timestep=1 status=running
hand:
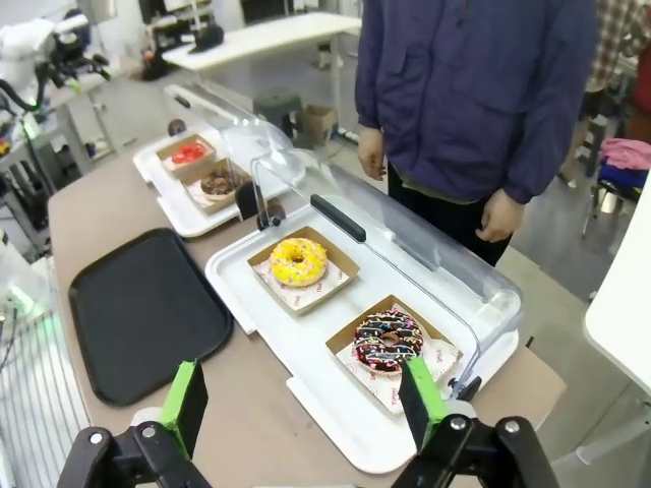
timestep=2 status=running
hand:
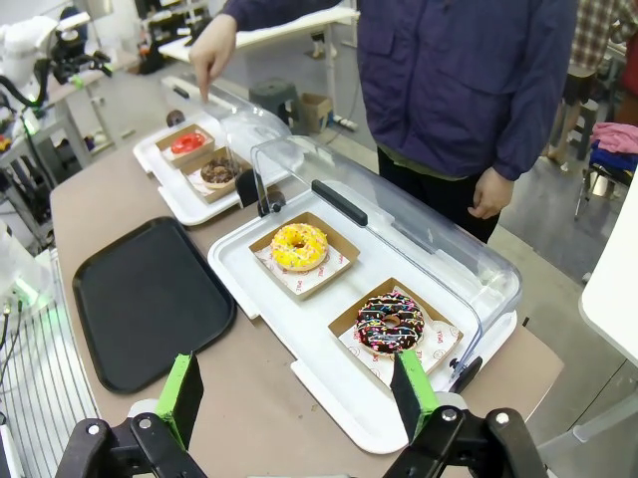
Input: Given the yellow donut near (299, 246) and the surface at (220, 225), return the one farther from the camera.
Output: The surface at (220, 225).
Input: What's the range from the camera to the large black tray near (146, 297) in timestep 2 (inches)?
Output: About 23.3 inches.
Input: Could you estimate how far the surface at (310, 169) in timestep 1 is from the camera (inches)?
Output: About 21.6 inches.
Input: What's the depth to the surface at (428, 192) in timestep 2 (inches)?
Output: About 28.4 inches.
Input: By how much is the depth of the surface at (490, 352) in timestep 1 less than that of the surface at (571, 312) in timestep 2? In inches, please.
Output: 30.4 inches.
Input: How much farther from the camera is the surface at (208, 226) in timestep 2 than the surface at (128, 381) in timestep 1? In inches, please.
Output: 7.9 inches.
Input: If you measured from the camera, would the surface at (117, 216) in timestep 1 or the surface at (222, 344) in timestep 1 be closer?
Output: The surface at (222, 344) in timestep 1.
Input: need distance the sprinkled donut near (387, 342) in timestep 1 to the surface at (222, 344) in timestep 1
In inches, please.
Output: About 9.9 inches.
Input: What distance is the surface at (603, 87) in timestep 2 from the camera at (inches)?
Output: About 49.3 inches.
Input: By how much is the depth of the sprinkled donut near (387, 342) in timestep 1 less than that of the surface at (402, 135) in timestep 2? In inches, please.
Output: 5.4 inches.
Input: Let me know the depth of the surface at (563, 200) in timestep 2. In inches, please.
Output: About 62.5 inches.
